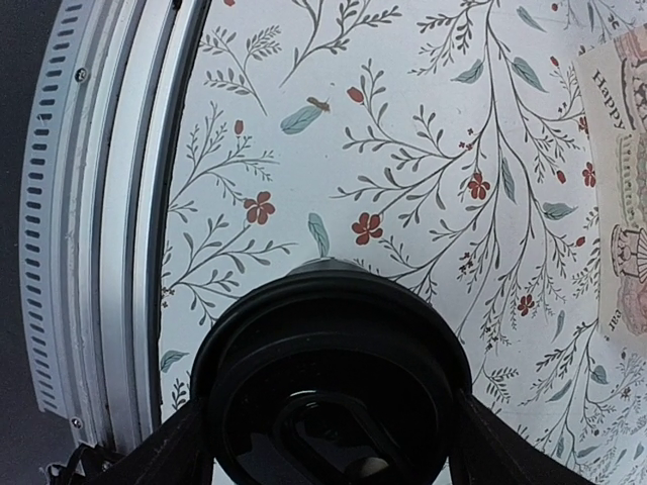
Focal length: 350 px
- Checking: how far is the spot at pixel (301,299) from the spot at pixel (240,394) (inches)? No need to be exact.
- 1 inch
- Okay, the spot at pixel (301,299) versus the spot at pixel (193,254): which one's closer to the camera?
- the spot at pixel (301,299)
- Distance, the spot at pixel (494,368) to the spot at pixel (130,395) (inches)? No need to be exact.
- 10 inches
- What's the length of the vector from the spot at pixel (122,223) to the spot at pixel (260,418) (inches)? No need to be exact.
- 7 inches
- Of the two, the spot at pixel (122,223) and the spot at pixel (260,418), which one is farther back?
- the spot at pixel (122,223)
- Let me know the depth of the spot at pixel (240,394). (in inches) No need to be exact.
- 3 inches
